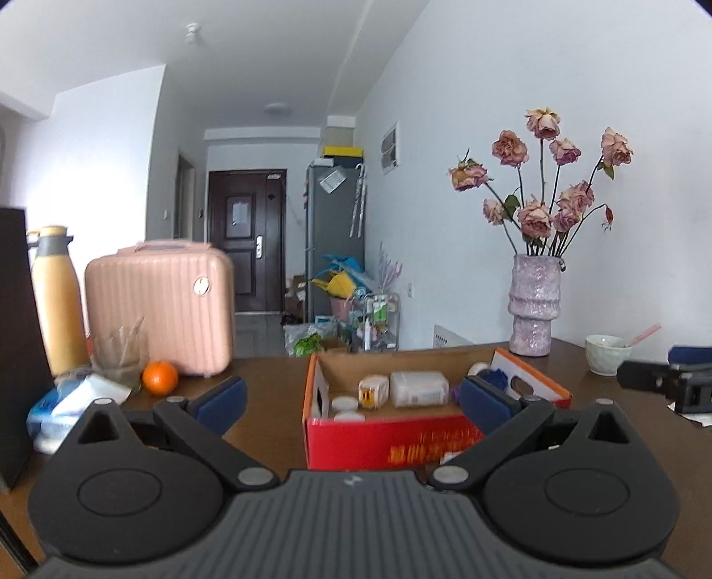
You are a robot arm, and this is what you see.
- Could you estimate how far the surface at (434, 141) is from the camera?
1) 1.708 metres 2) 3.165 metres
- 1
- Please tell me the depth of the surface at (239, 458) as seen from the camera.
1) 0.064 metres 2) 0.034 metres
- 1
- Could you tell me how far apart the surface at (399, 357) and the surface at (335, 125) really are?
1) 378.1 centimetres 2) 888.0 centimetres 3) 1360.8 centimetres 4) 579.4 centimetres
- 1
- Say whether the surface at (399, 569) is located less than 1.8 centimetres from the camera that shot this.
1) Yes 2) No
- 2
